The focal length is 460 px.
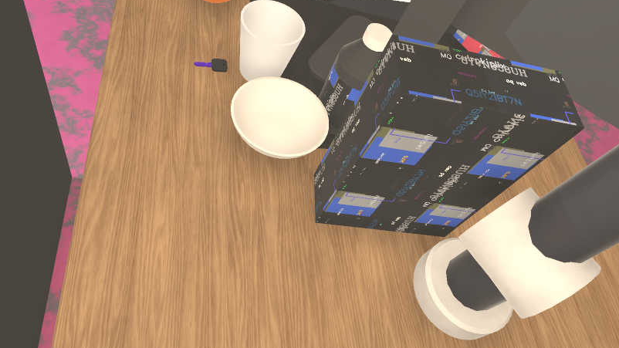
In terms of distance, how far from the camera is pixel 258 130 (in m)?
0.554

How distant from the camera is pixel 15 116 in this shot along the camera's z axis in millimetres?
723

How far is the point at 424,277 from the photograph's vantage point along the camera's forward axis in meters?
0.486

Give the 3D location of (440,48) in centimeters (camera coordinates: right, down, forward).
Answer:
(10.8, -10.3, 37.7)

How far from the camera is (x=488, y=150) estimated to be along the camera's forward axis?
0.402 metres

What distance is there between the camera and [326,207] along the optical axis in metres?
0.484

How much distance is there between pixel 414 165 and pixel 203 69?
0.315 metres

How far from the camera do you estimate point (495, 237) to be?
1.307 ft

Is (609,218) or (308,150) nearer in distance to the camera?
(609,218)

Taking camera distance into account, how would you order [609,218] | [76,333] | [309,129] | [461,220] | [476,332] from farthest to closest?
1. [309,129]
2. [461,220]
3. [476,332]
4. [76,333]
5. [609,218]

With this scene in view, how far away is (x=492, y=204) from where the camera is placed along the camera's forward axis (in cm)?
60.6

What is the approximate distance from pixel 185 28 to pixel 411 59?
0.374 m

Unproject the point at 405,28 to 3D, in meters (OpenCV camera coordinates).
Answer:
(0.121, -0.184, 0.576)

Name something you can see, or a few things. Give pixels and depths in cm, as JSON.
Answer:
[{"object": "monitor", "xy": [533, 30], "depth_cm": 52.8}, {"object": "box", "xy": [439, 138], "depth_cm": 38.4}, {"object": "bottle", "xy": [352, 73], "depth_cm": 50.7}]

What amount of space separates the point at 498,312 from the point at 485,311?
1.6 cm

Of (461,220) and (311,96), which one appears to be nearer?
(461,220)

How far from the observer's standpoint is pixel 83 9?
1479mm

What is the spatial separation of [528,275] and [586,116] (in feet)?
6.203
